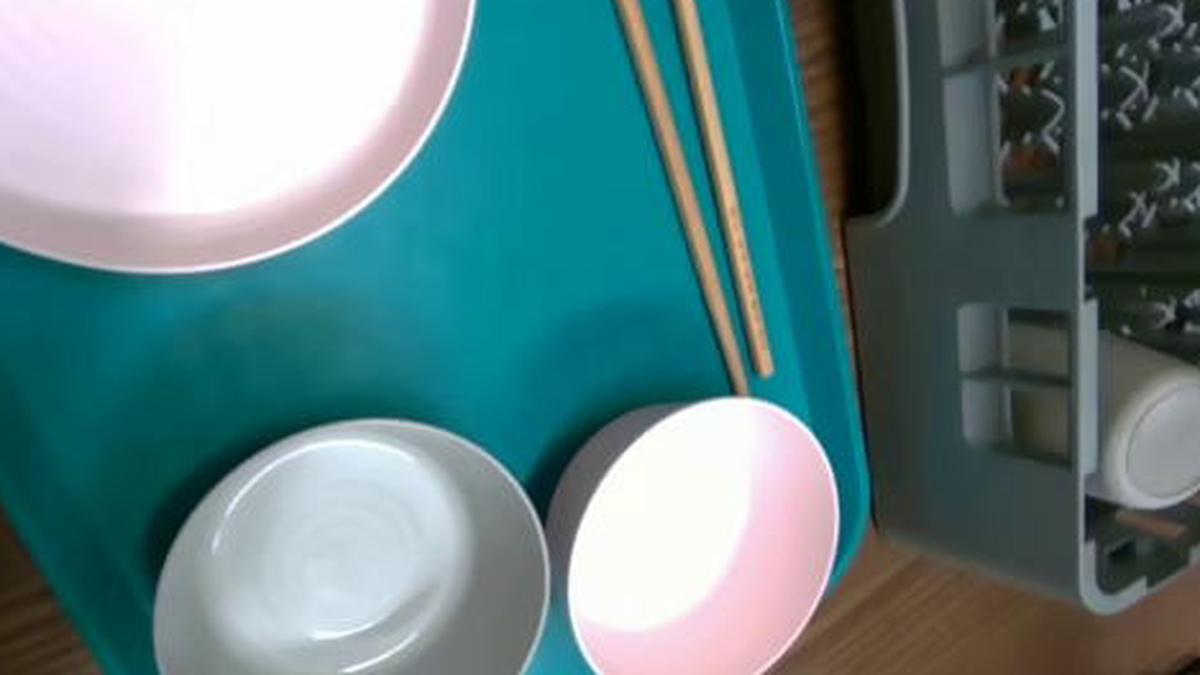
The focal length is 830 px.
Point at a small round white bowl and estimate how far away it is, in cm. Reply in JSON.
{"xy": [354, 581], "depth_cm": 29.7}
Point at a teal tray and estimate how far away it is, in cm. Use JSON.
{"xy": [487, 313], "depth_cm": 29.8}
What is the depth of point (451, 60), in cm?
25.9
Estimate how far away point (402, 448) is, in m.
0.291
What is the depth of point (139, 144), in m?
0.240
